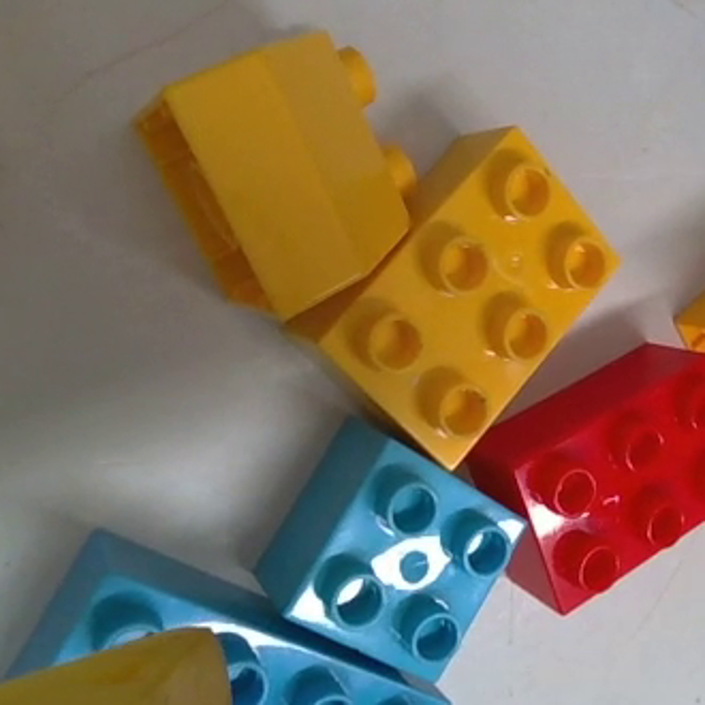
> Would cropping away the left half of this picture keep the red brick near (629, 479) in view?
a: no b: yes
b: yes
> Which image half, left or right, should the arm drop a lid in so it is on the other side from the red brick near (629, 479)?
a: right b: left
b: left
